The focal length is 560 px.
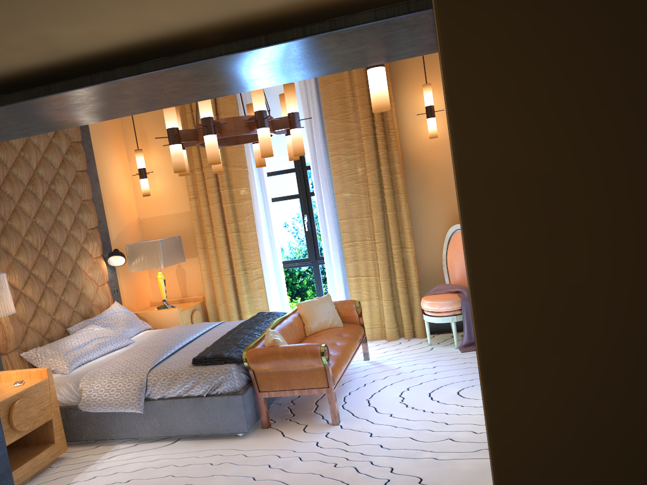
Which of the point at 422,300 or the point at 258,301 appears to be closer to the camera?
the point at 422,300

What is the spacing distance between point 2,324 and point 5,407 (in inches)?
40.9

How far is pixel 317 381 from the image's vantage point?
3.97 metres

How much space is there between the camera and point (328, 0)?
1.69 m

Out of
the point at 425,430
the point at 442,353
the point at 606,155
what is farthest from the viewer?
the point at 442,353

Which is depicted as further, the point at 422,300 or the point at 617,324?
the point at 422,300

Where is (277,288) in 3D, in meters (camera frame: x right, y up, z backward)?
(-0.52, -0.38, -6.32)

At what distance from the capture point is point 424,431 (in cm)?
367

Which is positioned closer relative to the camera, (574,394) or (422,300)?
(574,394)

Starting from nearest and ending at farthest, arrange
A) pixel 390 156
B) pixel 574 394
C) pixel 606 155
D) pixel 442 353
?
pixel 606 155 → pixel 574 394 → pixel 442 353 → pixel 390 156

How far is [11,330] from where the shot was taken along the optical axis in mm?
4507

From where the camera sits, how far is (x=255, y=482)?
131 inches

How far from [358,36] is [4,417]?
131 inches

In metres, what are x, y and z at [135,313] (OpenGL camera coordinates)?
(-2.03, -0.64, -6.06)

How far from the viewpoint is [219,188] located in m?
6.25

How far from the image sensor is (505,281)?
1.16 metres

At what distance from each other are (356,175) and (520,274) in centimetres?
481

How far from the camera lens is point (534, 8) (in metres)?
1.08

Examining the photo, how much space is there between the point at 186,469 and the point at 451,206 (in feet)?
12.0

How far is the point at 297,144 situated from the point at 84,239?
8.84 ft

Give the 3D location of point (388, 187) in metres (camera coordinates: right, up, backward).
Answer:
(0.67, 0.68, -5.74)

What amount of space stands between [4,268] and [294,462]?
286 cm

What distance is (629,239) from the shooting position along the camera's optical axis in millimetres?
1099
